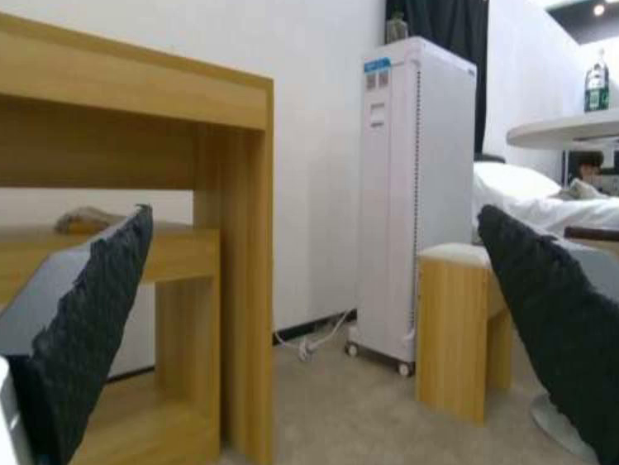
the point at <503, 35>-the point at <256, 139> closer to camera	point at <256, 139>
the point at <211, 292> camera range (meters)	1.1
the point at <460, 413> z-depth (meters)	1.3
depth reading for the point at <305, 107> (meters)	2.1
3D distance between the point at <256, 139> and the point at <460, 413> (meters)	0.9
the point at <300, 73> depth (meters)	2.1
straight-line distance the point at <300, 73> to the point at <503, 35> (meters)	2.5
